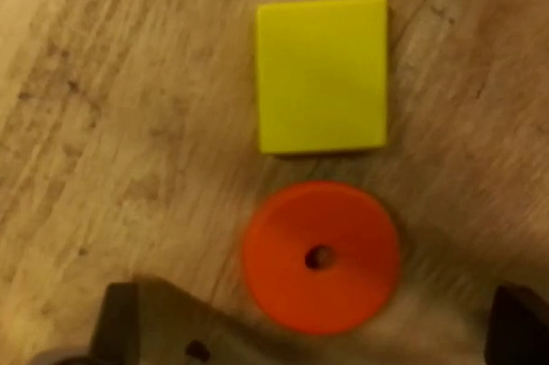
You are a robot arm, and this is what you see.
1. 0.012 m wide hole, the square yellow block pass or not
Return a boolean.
False
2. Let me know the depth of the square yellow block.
0.138 m.
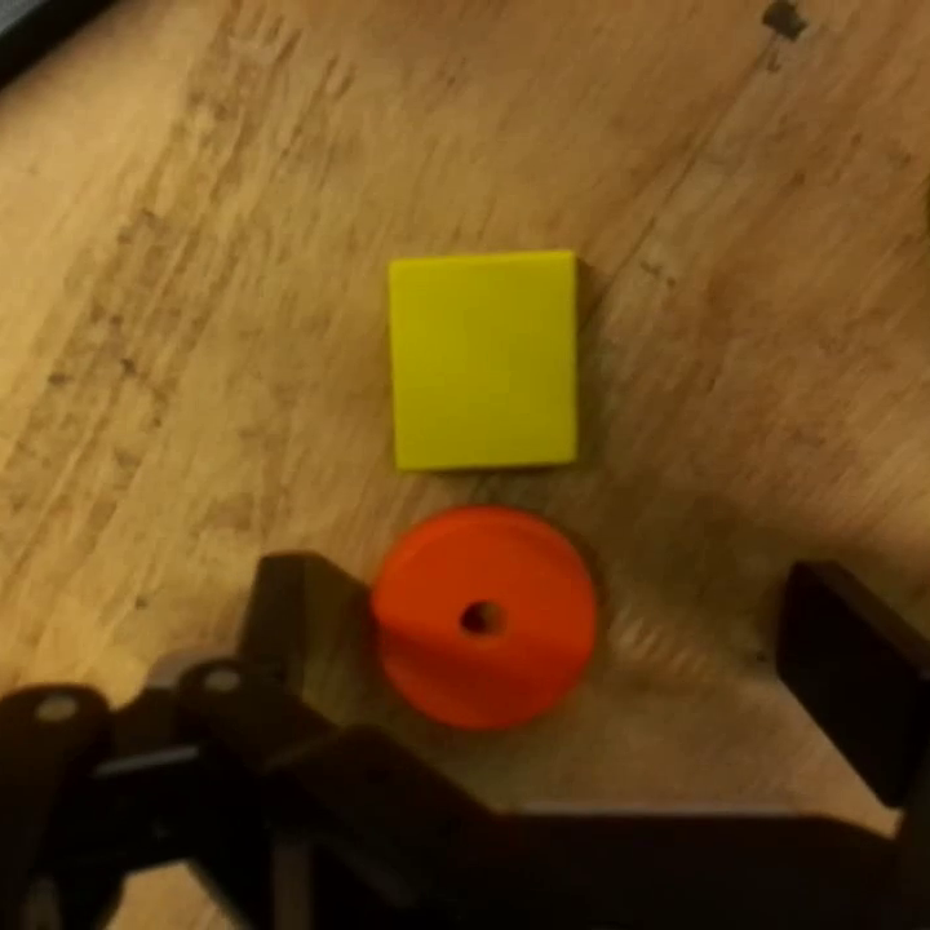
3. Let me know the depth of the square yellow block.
0.139 m.
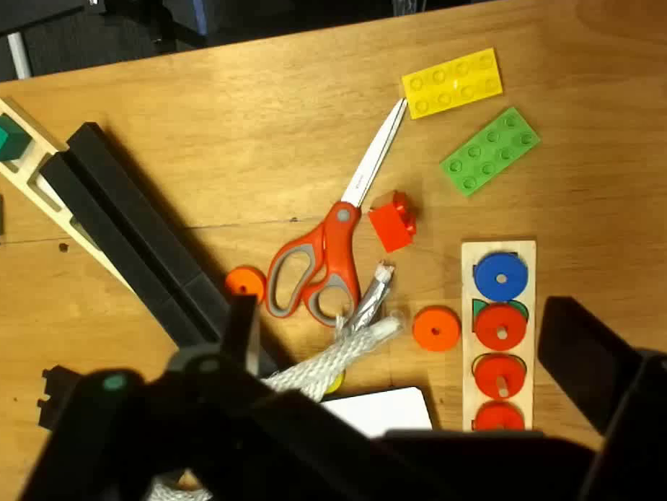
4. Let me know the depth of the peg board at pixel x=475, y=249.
0.404 m.
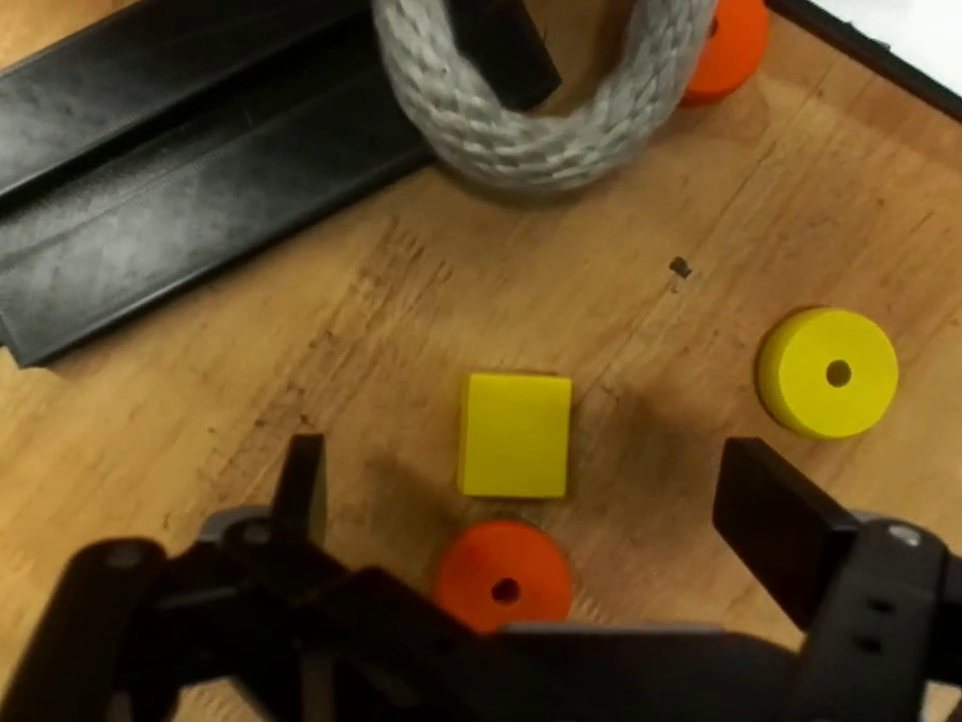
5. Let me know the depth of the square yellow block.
0.190 m.
